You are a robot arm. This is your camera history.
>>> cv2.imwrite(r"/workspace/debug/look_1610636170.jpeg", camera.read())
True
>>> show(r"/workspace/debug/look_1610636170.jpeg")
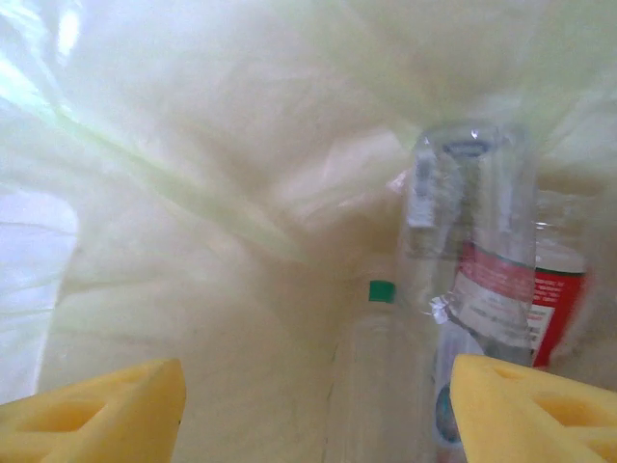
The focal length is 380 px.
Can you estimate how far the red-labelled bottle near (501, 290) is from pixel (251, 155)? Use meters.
Approximately 0.136 meters.
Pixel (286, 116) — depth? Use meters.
Maybe 0.134 meters.
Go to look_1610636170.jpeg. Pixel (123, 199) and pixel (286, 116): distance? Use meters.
Best guess: 0.062 meters.
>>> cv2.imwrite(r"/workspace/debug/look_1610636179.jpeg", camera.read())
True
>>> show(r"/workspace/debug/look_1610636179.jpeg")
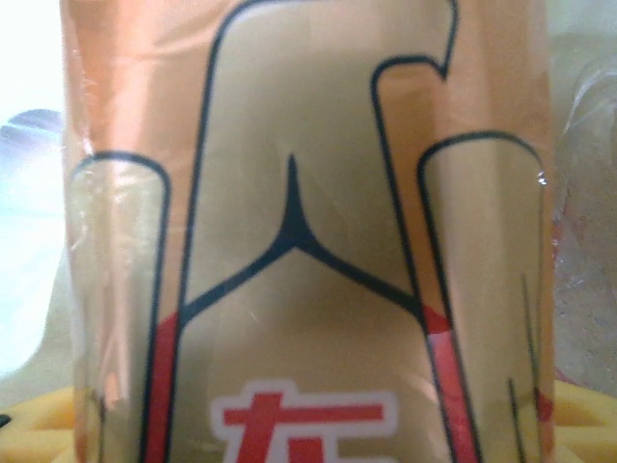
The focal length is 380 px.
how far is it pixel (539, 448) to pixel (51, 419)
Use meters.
Roughly 0.078 meters in a straight line.
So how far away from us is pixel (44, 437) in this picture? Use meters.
The depth is 0.058 meters.
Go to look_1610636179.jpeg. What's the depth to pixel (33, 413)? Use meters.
Approximately 0.065 meters.
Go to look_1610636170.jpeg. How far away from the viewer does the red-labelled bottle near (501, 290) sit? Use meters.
About 0.185 meters.
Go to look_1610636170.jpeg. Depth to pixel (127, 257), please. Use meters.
Depth: 0.134 meters.
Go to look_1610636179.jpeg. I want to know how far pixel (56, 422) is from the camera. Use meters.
Looks like 0.065 meters.
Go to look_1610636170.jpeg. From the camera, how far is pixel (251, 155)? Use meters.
Somewhere near 0.143 meters.
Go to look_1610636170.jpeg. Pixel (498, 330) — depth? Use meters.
Close to 0.188 meters.
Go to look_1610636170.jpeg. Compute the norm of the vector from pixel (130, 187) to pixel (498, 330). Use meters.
About 0.177 meters apart.
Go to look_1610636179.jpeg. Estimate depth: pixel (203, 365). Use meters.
0.055 meters.
